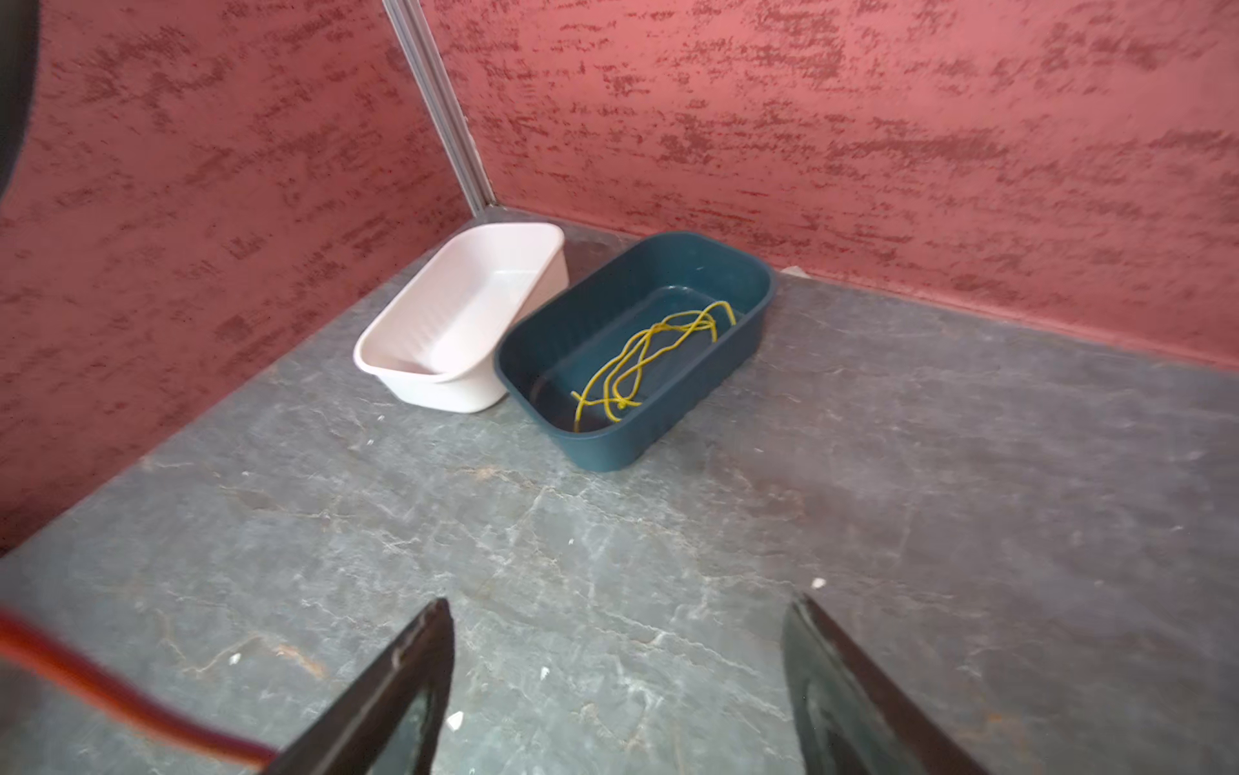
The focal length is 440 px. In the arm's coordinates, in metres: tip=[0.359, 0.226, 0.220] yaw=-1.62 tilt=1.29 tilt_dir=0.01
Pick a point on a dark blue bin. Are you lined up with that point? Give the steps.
Dark blue bin: pixel (677, 272)
Going straight down, the gripper lands at: (688, 768)
Offset right in the image ≈ 0.044 m, after correcting for the viewing angle (in raw pixels, the point is left of the landing spot)
Offset up in the image ≈ 0.385 m
Image right, in the arm's axes = (cos(yaw), sin(yaw)) = (cos(-1.62), sin(-1.62)) = (-0.049, -0.999)
Image up, in the arm's axes = (-sin(yaw), cos(yaw)) = (0.999, -0.049)
Move = offset right × image right + offset up × image up = 0.044 × (-0.049, -0.999) + 0.385 × (0.999, -0.049) = (0.382, -0.063) m
Target = tip + move = (0.359, 0.226) + (0.382, -0.063) = (0.741, 0.163) m
Distance to move = √(0.382² + (-0.063)²) = 0.387 m
Lined up (within 0.02 m)? 0.387 ≥ 0.02, so no
